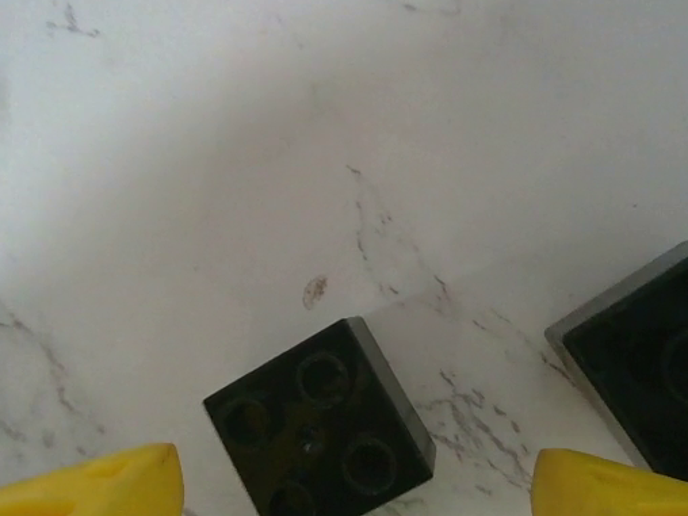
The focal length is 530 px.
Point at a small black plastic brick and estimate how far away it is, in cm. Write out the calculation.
Pixel: (323, 434)
Edge pixels: (280, 355), (364, 512)
Apparent span = √((364 − 280)² + (512 − 355)²) = 178 px
Actual span ≈ 3.1 cm
Depth = focal length × actual span ÷ apparent span = 530 × 3.1 ÷ 178 = 9.2 cm
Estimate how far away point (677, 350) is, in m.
0.081
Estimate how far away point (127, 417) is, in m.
0.122
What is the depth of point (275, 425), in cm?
9.5
